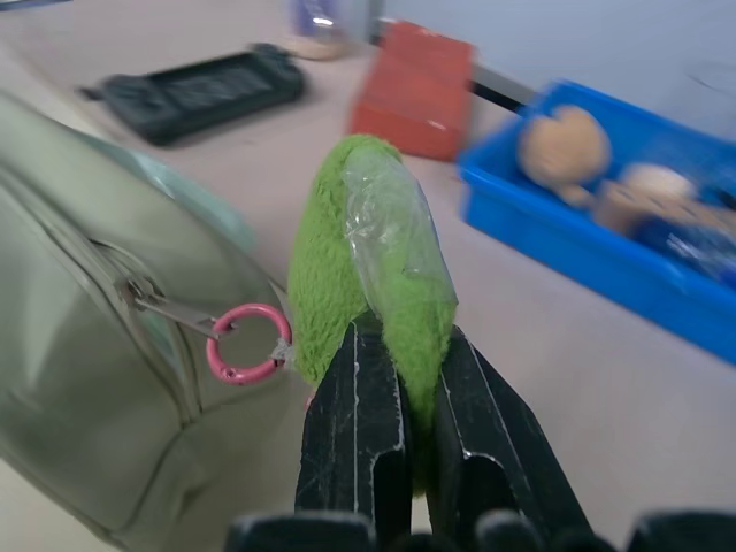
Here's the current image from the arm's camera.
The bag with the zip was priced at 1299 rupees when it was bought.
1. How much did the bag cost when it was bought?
1299 rupees
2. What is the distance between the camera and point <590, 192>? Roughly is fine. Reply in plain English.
From the lens, point <590, 192> is about 44 centimetres away.
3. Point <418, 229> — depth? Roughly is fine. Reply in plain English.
The range from the camera to point <418, 229> is 9 centimetres.
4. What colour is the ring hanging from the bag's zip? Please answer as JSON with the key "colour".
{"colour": "pink"}
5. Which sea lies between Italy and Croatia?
The Adriatic Sea
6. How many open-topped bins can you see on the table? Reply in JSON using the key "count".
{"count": 1}
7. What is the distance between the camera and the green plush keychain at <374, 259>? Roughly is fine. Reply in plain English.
In camera coordinates, the green plush keychain at <374, 259> has a depth of 9 centimetres.
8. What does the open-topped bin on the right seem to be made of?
Plastic
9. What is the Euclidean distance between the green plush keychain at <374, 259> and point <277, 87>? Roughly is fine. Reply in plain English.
The vector from the green plush keychain at <374, 259> to point <277, 87> has a length of 46 centimetres.
